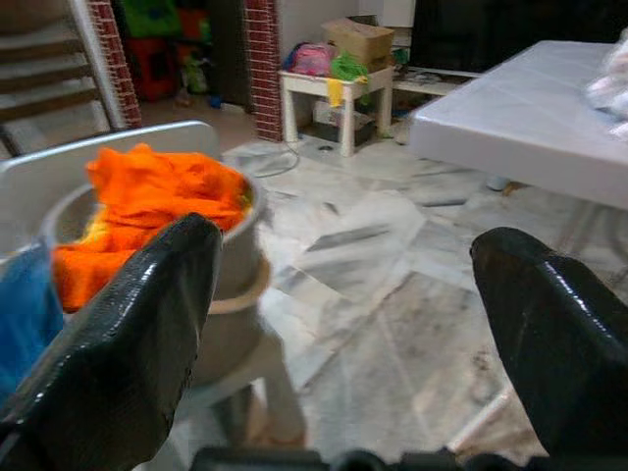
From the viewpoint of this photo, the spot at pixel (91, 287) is 18.0 in away.
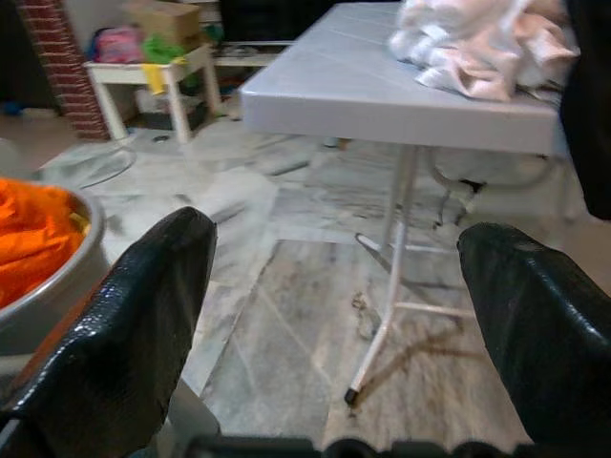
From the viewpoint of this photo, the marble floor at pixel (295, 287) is 45.5 in away.
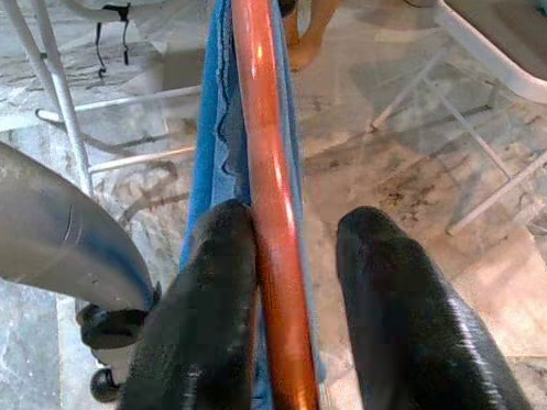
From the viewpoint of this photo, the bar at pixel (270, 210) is 3.6 in away.
